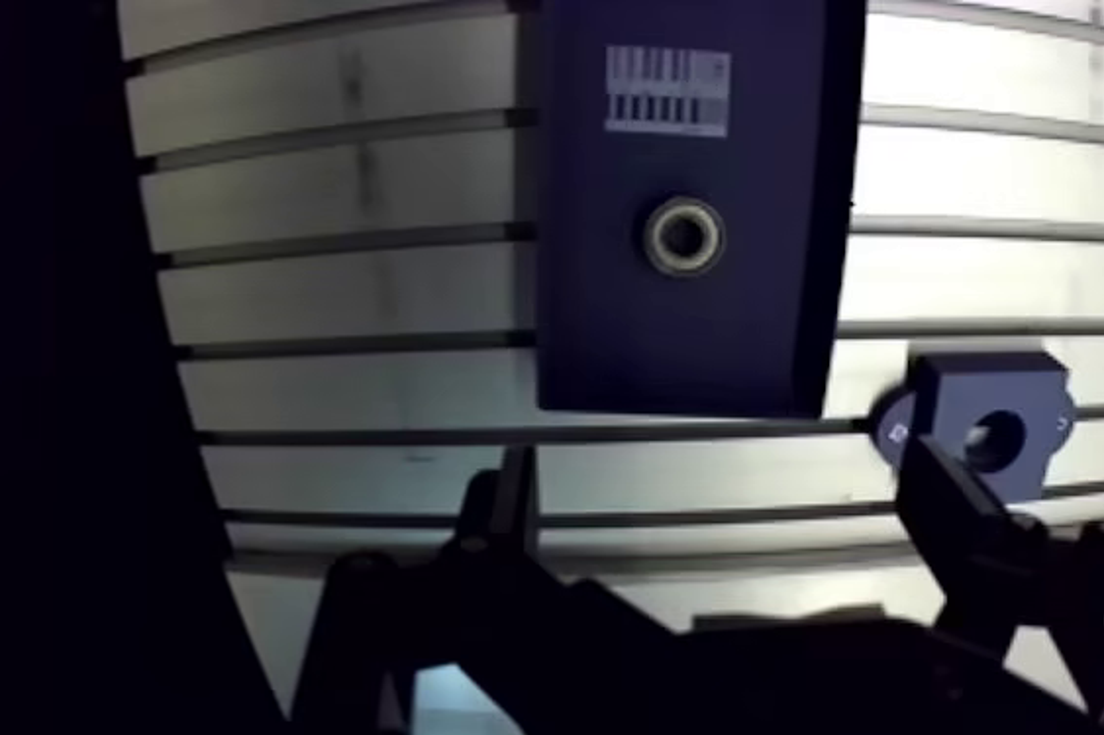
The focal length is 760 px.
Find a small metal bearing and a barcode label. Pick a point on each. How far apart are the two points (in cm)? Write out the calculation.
Small metal bearing: pixel (683, 240), depth ≈ 31.4 cm
Barcode label: pixel (669, 83), depth ≈ 29.1 cm
Difference across the image ≈ 6.3 cm
Depth difference = 31.4 − 29.1 = 2.3 cm
Distance = √(difference across the image² + depth difference²) = √(6.3² + 2.3²) = 6.7 cm
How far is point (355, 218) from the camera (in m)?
0.323
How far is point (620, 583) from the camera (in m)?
0.381
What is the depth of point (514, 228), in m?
0.329
